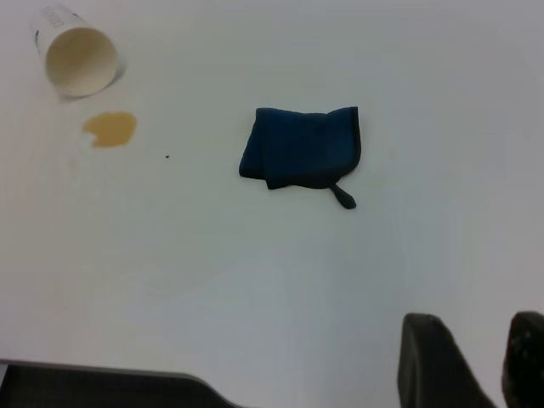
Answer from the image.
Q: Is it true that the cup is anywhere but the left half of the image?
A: no
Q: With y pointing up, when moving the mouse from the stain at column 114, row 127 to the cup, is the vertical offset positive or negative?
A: positive
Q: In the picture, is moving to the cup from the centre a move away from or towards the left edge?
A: towards
